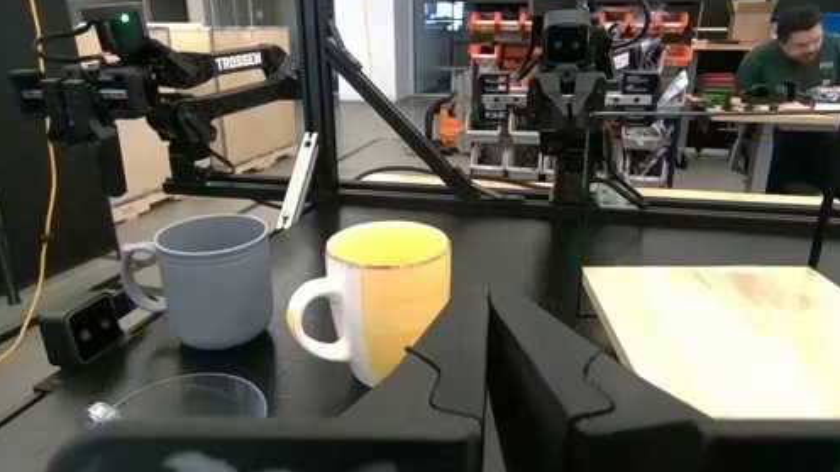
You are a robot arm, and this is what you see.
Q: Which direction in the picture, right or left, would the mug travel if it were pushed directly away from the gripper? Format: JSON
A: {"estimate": "left"}
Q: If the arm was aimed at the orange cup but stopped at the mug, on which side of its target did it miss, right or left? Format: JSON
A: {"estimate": "left"}
